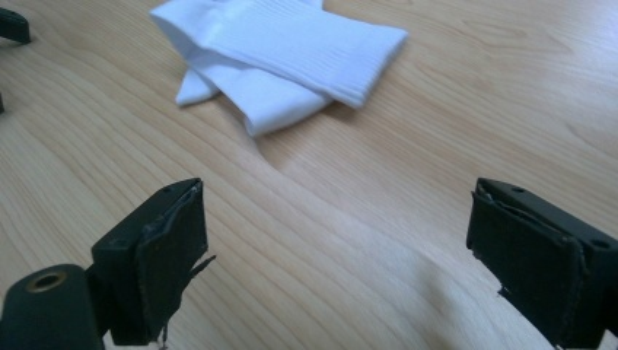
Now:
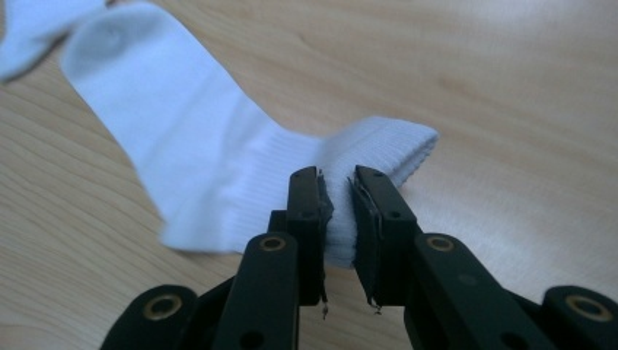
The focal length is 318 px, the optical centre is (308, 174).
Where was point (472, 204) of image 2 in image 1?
out of view
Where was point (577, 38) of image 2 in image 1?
out of view
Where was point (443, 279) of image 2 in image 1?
on the gripper
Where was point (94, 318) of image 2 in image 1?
out of view
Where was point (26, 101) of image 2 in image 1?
[196, 137]
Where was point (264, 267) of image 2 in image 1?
on the gripper
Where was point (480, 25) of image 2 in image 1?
out of view
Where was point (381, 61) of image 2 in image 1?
out of view
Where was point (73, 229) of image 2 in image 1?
[236, 324]
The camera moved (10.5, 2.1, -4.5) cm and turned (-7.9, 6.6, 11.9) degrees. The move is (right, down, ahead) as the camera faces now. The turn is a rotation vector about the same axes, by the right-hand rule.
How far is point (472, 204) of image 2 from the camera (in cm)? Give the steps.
Match in image 1: out of view, so can't triangulate
Depth by eye: about 16.0 cm
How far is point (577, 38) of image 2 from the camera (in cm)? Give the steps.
Match in image 1: out of view, so can't triangulate
Depth by eye: about 17.7 cm
